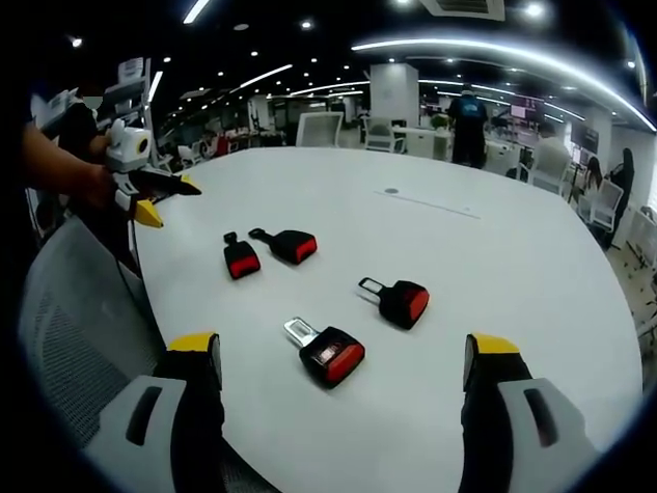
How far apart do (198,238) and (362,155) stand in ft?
3.172

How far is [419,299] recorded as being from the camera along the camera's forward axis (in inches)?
9.26

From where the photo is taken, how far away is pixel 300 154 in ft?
4.105

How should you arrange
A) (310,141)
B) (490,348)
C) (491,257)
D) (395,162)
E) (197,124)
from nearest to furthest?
(490,348) → (491,257) → (395,162) → (310,141) → (197,124)

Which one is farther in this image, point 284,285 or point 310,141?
point 310,141

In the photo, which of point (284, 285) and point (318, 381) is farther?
point (284, 285)

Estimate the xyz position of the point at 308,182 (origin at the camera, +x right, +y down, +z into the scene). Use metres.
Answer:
(-0.068, -0.222, 0.732)

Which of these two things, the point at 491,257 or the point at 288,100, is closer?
the point at 491,257

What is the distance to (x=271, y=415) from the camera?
0.508ft

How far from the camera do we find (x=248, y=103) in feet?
17.422

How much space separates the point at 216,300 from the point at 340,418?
9.22 inches

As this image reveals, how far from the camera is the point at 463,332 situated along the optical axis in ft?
0.694

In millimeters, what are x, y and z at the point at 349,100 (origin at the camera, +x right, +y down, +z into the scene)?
(590, -4319, 5424)

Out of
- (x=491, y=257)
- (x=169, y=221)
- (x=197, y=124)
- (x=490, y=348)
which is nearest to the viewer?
(x=490, y=348)

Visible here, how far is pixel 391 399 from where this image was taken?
163mm

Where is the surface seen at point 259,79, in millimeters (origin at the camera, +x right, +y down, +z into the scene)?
(-2088, -4981, 4923)

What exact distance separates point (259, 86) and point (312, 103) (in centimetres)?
176.7

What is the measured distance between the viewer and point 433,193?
59.3cm

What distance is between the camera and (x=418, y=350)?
8.07 inches

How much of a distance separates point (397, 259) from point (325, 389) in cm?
23.1

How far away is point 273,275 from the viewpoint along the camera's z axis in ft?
1.088

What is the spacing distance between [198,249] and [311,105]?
22.167ft

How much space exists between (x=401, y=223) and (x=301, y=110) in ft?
21.862
